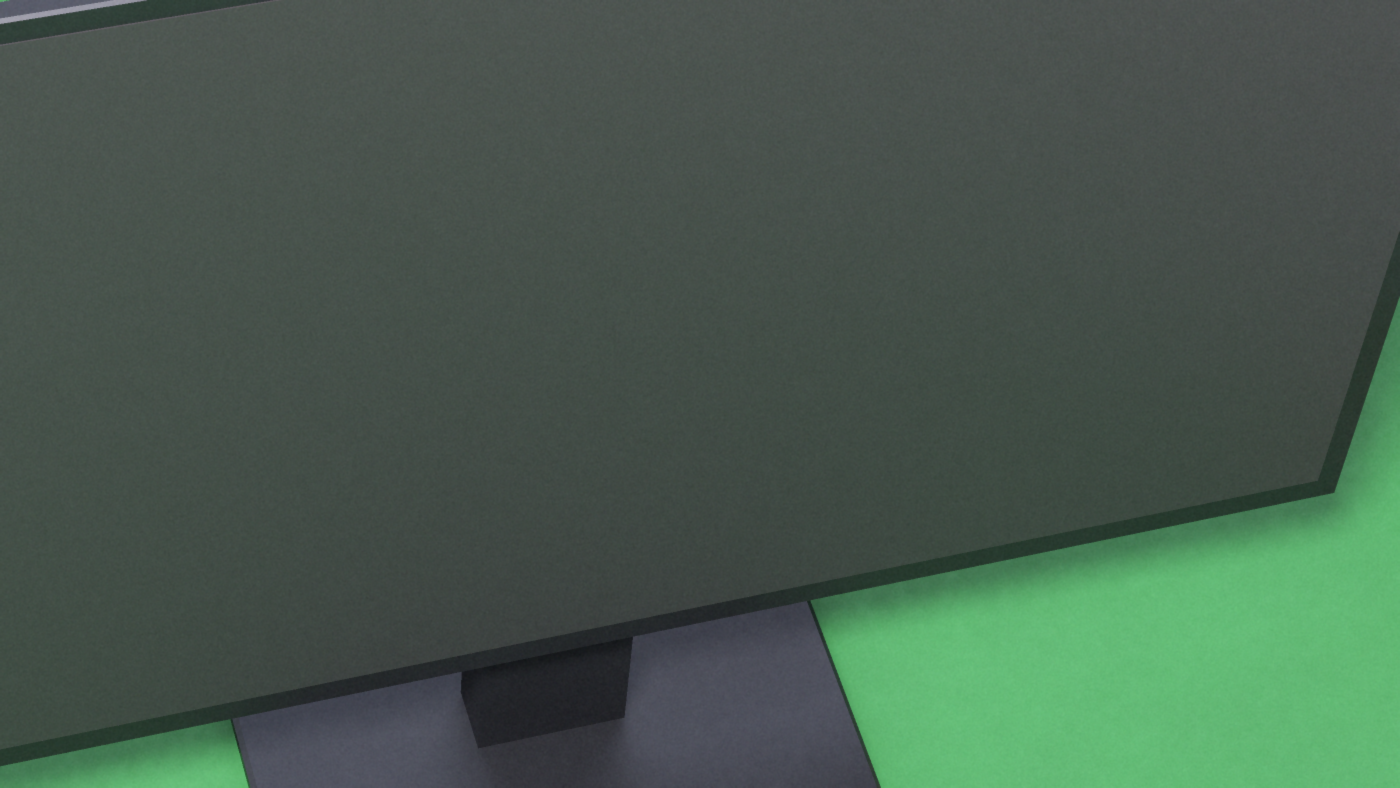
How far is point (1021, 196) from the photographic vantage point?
125.5 centimetres

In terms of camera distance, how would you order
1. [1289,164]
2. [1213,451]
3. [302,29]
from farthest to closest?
[1213,451] → [1289,164] → [302,29]

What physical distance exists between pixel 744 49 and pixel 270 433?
0.200 meters

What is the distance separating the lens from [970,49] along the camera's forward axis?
1.190 m

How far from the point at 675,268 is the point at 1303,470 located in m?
0.309

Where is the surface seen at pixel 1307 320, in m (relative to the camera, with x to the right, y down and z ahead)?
(0.207, -0.025, 1.358)

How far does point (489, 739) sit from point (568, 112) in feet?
1.135

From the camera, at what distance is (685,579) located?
137.1 cm

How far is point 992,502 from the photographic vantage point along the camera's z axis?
138.9 centimetres

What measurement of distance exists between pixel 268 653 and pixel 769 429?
0.184 metres

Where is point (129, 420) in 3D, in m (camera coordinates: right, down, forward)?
(-0.174, 0.008, 1.212)

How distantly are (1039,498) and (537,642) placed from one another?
18.3 centimetres

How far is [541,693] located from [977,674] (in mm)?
172

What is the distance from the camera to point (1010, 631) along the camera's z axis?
4.914 feet

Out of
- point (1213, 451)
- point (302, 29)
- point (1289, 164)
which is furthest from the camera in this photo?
point (1213, 451)

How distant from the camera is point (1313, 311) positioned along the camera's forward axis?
1354 mm

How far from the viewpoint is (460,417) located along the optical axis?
126.0 centimetres

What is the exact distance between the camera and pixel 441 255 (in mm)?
1194

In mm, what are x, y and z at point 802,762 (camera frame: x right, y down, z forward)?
(37, 133, 1443)

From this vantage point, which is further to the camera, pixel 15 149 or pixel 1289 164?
pixel 1289 164

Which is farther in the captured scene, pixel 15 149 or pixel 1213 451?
pixel 1213 451

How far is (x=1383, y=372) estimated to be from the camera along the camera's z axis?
158.9 centimetres

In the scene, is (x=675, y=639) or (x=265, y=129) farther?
(x=675, y=639)
